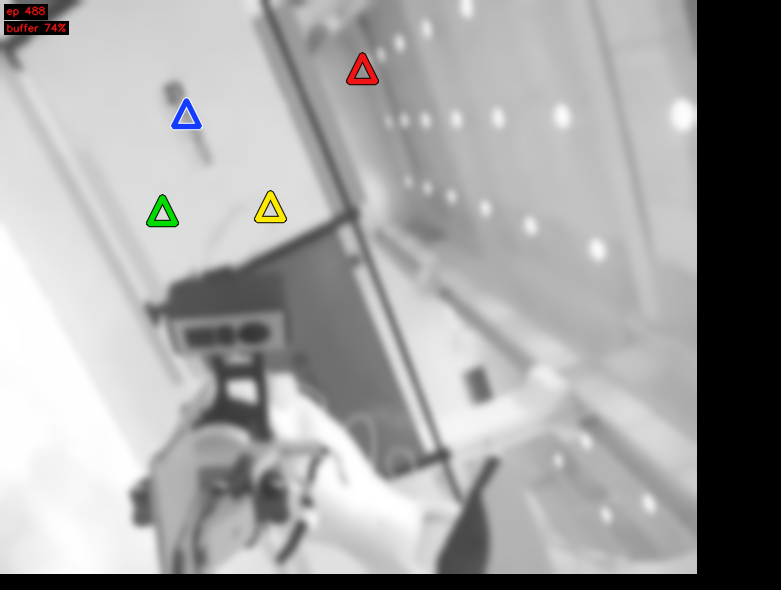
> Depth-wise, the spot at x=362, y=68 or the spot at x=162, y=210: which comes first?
the spot at x=162, y=210
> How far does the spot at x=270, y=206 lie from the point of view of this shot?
10.3 feet
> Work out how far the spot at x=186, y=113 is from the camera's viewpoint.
9.8 feet
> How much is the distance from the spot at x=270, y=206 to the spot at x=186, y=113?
1.9 feet
